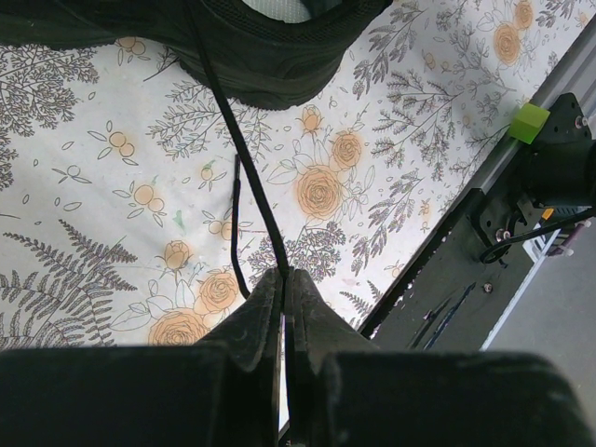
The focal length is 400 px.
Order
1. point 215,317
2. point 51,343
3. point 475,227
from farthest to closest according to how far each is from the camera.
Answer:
point 475,227
point 215,317
point 51,343

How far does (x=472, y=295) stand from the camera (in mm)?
394

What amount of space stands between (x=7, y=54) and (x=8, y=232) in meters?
0.10

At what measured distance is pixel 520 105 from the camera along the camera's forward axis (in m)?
0.41

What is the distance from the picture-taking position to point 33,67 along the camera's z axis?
0.731 feet

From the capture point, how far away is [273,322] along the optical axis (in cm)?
9.1

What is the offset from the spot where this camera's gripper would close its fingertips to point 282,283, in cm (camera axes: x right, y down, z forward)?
(-0.1, -0.2, -2.7)

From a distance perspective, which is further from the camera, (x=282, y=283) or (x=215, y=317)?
(x=215, y=317)

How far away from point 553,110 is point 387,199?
0.778 ft

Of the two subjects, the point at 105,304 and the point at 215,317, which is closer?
the point at 105,304

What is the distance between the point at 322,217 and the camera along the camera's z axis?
0.32m

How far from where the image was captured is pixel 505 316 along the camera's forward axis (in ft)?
1.37

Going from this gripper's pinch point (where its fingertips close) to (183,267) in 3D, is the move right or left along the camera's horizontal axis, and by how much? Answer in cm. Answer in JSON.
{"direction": "left", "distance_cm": 7.3}

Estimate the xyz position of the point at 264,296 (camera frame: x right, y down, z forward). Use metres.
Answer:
(-0.009, 0.020, 0.108)

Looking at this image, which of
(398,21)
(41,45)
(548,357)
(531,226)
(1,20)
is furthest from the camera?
(548,357)

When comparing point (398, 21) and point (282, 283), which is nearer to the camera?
point (282, 283)

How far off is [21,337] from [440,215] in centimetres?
33.4

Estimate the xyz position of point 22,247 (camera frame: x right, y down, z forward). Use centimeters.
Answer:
(-15.7, 1.4, 22.6)

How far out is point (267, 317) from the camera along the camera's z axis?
0.09m

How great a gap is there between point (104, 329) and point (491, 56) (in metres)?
0.41

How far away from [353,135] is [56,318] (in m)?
0.24

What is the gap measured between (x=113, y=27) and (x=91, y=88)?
0.06 metres

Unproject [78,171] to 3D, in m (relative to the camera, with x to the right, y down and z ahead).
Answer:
(-0.131, -0.031, 0.236)

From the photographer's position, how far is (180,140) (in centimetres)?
26.2

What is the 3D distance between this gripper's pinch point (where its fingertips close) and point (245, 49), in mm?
124

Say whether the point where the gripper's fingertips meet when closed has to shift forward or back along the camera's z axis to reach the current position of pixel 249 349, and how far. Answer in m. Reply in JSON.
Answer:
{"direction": "back", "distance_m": 0.076}

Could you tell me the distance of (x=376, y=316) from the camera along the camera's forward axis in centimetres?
34.8
